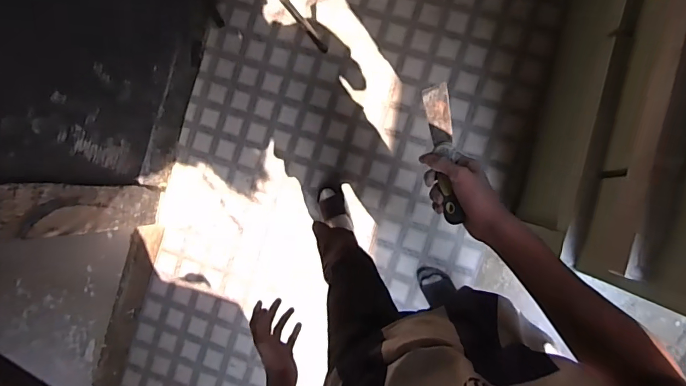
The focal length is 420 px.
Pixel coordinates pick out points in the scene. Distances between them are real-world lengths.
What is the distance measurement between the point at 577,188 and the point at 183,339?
1.43 m

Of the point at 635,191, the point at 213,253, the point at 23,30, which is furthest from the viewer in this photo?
the point at 213,253

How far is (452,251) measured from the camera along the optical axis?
149.1cm

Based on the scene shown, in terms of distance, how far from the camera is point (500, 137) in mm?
1470

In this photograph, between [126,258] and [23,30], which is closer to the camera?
[23,30]

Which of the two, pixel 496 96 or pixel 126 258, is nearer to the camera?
pixel 496 96

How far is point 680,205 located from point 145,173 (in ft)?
4.89

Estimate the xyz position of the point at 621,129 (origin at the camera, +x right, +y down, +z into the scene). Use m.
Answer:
(0.585, -0.133, 0.867)

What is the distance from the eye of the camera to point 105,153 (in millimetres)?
1296

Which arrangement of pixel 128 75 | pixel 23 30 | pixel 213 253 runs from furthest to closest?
pixel 213 253 > pixel 128 75 > pixel 23 30

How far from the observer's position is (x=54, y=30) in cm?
103.2

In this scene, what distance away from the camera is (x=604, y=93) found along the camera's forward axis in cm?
91.0

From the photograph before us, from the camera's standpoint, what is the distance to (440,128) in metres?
0.58

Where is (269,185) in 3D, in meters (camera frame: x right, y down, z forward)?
(-0.273, -0.027, 1.582)

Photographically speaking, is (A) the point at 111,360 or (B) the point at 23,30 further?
(A) the point at 111,360

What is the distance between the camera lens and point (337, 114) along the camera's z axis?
61.44 inches

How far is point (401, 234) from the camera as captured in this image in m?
1.52

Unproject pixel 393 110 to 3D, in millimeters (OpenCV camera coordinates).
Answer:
(185, -301, 1527)

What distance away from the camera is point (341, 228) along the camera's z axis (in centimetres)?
145.2

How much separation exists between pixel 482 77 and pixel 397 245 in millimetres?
665

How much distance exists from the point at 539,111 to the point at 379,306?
911 mm

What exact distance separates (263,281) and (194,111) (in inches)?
27.66

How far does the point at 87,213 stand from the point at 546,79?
151.6 centimetres
